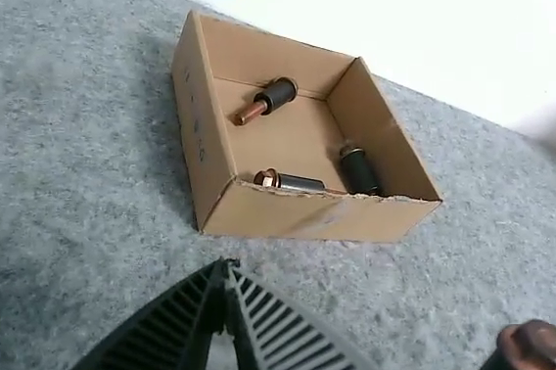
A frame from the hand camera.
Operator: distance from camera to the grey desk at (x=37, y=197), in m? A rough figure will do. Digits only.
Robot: 0.22
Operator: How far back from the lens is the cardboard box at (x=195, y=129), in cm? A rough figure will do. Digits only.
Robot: 27
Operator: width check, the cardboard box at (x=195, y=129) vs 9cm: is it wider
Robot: Yes.
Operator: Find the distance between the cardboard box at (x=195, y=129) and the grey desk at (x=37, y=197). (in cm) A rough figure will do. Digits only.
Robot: 10
